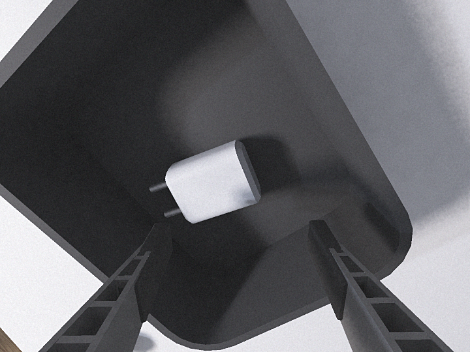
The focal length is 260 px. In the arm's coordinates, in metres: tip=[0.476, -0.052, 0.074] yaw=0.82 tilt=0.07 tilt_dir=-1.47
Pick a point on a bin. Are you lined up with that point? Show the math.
Bin: at (170, 104)
Where the gripper would land: (241, 204)
Gap right in the image ~ -0.041 m
Gap up in the image ~ 0.052 m
Image right, in the arm's axes = (cos(yaw), sin(yaw)) = (cos(0.82), sin(0.82)) = (0.682, 0.731)
Image up, in the arm's axes = (-sin(yaw), cos(yaw)) = (-0.731, 0.682)
Move = gap right * image right + gap up * image up = -0.041 * (0.682, 0.731) + 0.052 * (-0.731, 0.682) = (-0.066, 0.005) m
Target = tip + move = (0.476, -0.052) + (-0.066, 0.005) = (0.410, -0.047) m
Length of the move = sqrt((-0.066)**2 + 0.005**2) = 0.066 m
Lined up (within 0.02 m)? 0.066 >= 0.02, so no
